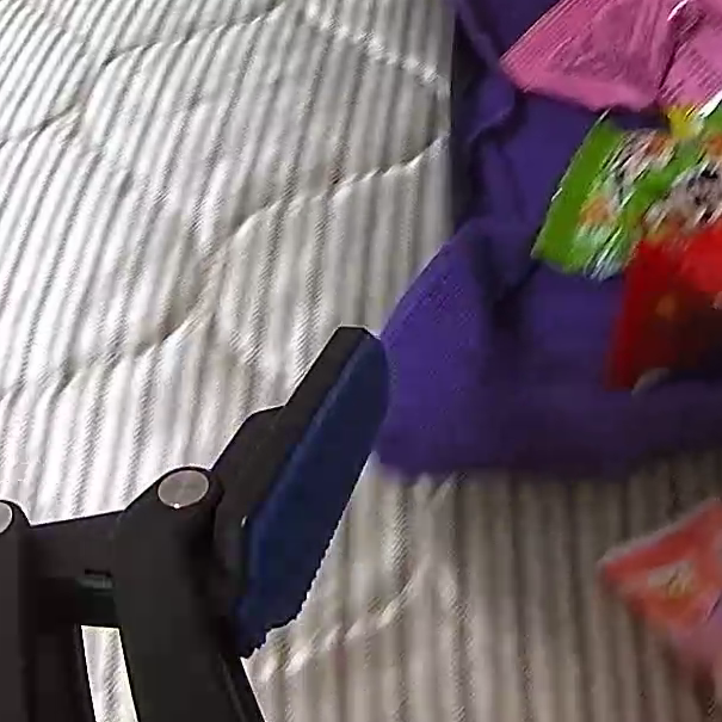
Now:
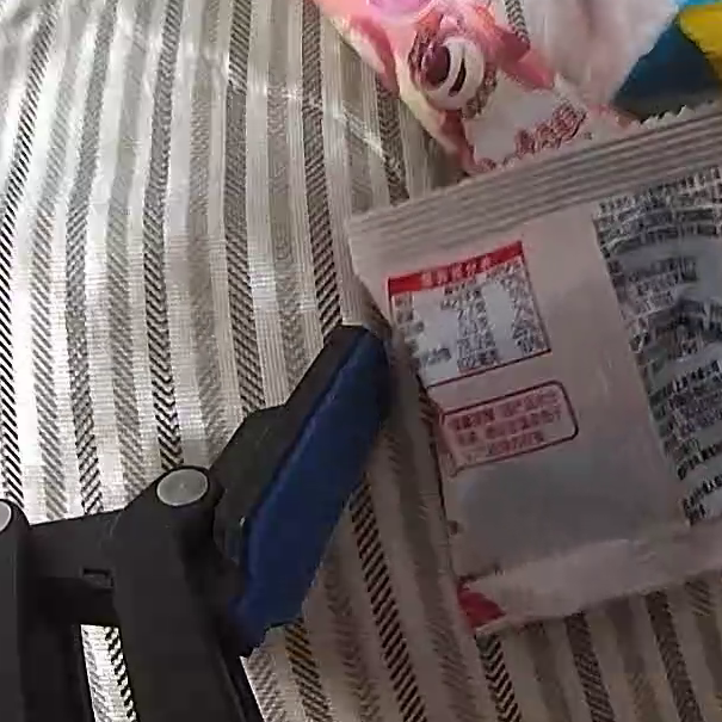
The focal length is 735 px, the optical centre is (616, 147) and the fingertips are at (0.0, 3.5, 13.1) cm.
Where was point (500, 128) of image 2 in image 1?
out of view
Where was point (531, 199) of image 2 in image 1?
out of view
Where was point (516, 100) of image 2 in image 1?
out of view
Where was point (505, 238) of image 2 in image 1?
out of view
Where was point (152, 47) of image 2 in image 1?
[506, 651]
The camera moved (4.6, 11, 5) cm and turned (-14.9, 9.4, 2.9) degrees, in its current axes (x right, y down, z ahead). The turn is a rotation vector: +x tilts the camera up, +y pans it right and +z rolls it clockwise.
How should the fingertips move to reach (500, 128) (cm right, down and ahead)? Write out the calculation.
In image 1: out of view, so can't triangulate
Depth: about 12.8 cm
Right of the camera = (x - centre x) * depth / focal length = (500 - 616) * 12.8 / 735 = -2.0 cm
Down from the camera = (y - centre y) * depth / focal length = (128 - 147) * 12.8 / 735 = -0.3 cm
From the fingertips = (right, down, depth) - fingertips = (-2.0, -0.3, 12.8) - (0.0, 3.5, 13.1) = (-2.0, -3.8, -0.3) cm
If I closed now, would that point be between the fingertips? no
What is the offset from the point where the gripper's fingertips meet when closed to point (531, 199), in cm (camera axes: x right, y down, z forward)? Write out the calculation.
In image 1: out of view, so can't triangulate
Depth: about 11.4 cm
Right of the camera = (x - centre x) * depth / focal length = (531 - 616) * 11.4 / 735 = -1.3 cm
Down from the camera = (y - centre y) * depth / focal length = (199 - 147) * 11.4 / 735 = 0.8 cm
From the fingertips = (right, down, depth) - fingertips = (-1.3, 0.8, 11.4) - (0.0, 3.5, 13.1) = (-1.3, -2.7, -1.7) cm
If I closed now, would that point be between the fingertips? no
